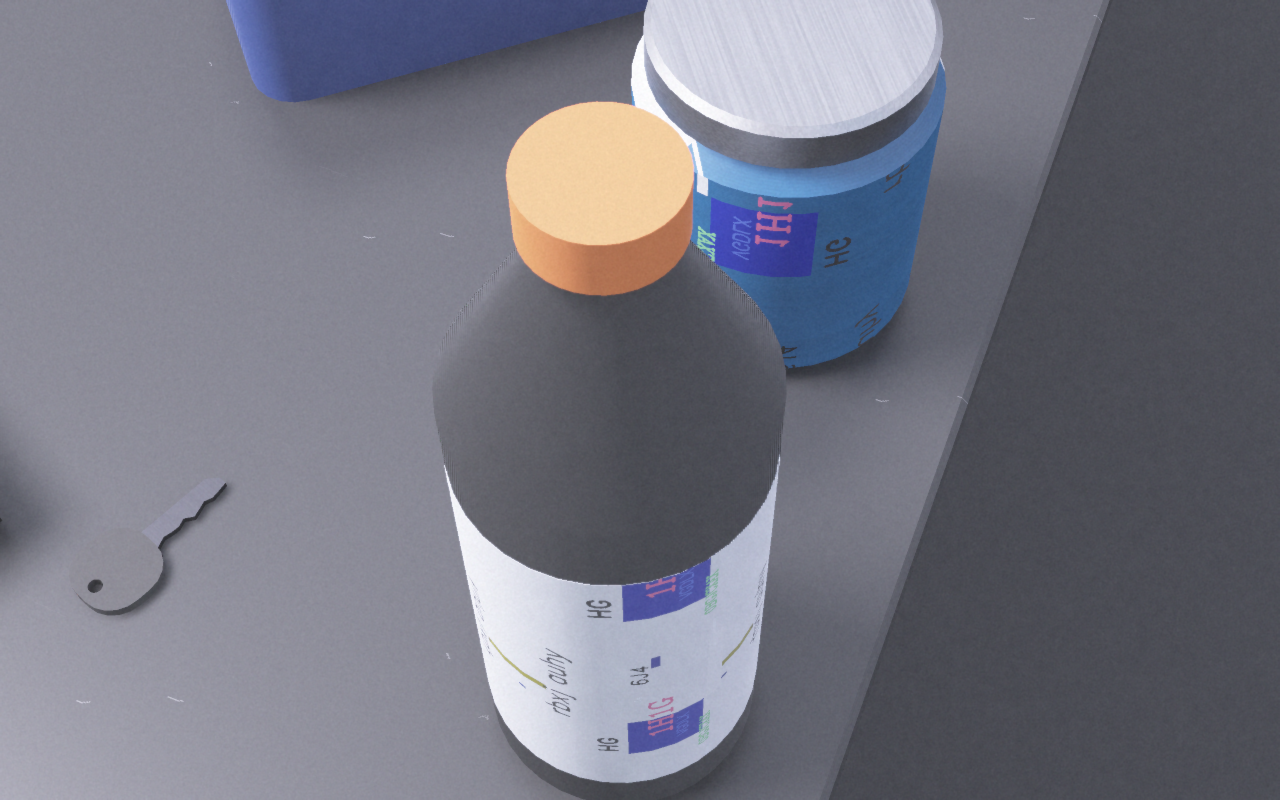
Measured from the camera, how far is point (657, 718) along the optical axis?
378mm

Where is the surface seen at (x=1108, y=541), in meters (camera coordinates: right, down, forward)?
(0.311, 0.094, 1.138)

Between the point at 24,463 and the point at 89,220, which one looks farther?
the point at 89,220

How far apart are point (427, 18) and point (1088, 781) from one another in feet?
2.319

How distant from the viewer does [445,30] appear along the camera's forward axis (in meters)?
0.545

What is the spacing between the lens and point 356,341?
497mm

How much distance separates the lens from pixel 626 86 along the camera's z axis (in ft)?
1.808

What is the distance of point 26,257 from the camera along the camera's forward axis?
51.5 cm

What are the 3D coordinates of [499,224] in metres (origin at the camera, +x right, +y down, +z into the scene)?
(-0.043, -0.053, 0.520)

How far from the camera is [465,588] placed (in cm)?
45.3

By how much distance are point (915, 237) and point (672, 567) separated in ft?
0.606

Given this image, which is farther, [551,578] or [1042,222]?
[1042,222]

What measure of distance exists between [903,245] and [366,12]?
186 millimetres

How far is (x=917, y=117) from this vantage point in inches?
16.72

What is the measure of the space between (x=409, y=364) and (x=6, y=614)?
5.02 inches

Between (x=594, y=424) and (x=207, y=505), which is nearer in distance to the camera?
(x=594, y=424)

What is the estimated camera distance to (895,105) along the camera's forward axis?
41.2 cm
